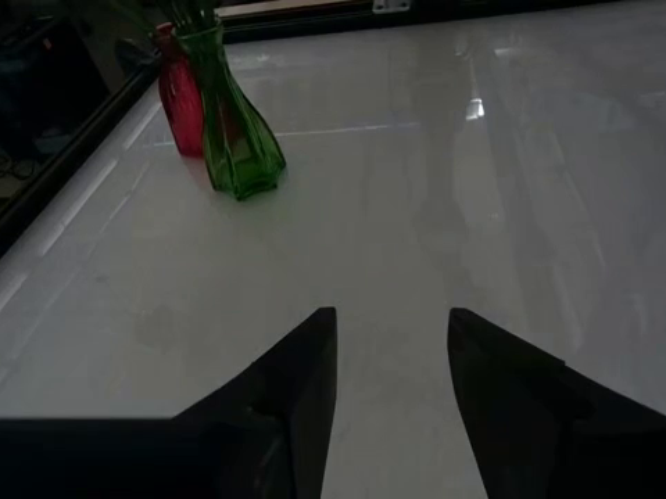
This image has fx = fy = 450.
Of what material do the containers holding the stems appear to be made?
Tinted glass
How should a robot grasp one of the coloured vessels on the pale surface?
It should grip the vessel gently around its body and keep it upright, as it appears fragile.
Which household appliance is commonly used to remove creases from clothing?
An iron
Judging from the image, how far is the green vase at (236, 126) from the surface at (68, 352)?
0.190 m
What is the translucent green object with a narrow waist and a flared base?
A vase
